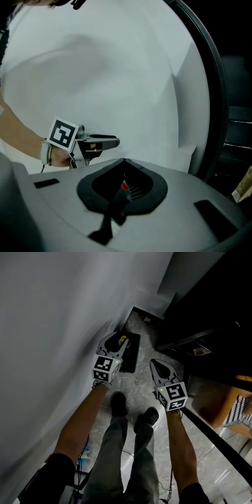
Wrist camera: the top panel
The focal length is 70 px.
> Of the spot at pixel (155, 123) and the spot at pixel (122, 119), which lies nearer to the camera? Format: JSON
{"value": "spot at pixel (122, 119)"}
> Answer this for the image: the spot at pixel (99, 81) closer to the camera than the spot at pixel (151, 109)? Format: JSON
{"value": true}
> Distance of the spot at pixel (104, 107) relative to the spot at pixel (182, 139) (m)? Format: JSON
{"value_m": 0.552}
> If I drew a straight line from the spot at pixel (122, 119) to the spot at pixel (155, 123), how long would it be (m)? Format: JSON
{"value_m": 0.261}
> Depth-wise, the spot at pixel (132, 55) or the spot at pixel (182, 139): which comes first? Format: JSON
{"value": "spot at pixel (132, 55)"}
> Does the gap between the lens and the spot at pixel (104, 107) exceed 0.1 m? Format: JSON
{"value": true}
